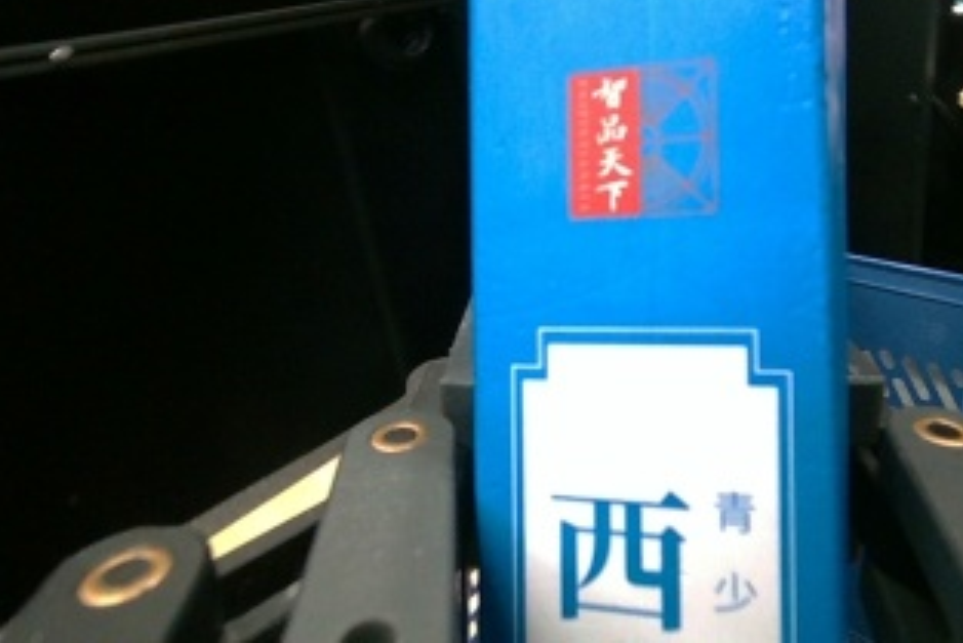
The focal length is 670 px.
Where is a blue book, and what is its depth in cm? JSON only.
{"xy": [650, 287], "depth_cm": 6.8}
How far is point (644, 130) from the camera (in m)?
0.07
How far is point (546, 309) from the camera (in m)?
0.07
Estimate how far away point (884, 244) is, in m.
1.62
